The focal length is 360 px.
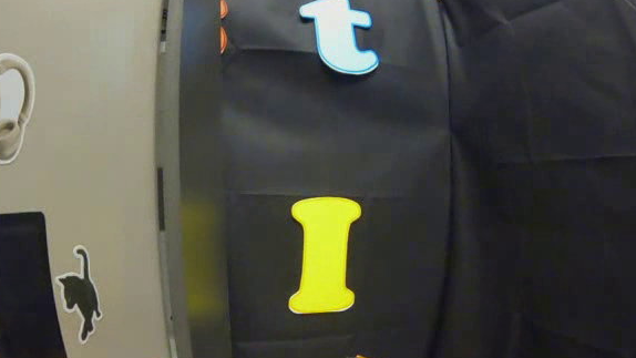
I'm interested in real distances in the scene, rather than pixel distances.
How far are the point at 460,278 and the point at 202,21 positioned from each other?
827 mm

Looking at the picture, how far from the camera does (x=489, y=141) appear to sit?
30.11 inches

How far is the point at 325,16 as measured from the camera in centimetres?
85.0

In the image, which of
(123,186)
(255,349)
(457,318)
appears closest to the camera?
(123,186)

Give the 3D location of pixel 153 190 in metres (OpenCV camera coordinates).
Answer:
(-0.137, 0.009, 0.272)

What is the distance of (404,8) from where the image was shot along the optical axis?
0.932 meters

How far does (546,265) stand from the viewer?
22.67 inches

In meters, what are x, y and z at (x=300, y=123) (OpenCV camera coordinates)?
(-0.036, -0.142, 0.788)

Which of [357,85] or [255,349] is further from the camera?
[357,85]

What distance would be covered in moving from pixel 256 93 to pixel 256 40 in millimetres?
164

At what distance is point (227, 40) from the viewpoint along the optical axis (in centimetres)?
76.8

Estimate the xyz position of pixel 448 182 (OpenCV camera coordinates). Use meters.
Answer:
(0.343, 0.005, 0.883)

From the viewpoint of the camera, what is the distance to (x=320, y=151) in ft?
2.602

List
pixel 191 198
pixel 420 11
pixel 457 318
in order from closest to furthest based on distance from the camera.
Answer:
1. pixel 191 198
2. pixel 457 318
3. pixel 420 11

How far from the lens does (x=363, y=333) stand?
2.572ft

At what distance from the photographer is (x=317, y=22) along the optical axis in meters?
0.840

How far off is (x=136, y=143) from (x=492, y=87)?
2.600 feet

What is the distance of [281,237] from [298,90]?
38.2 centimetres

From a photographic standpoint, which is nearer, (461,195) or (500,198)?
(500,198)

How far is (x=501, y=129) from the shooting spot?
0.726 metres

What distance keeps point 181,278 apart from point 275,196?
0.477 meters

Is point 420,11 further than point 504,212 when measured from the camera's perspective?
Yes

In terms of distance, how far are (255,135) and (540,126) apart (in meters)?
0.614
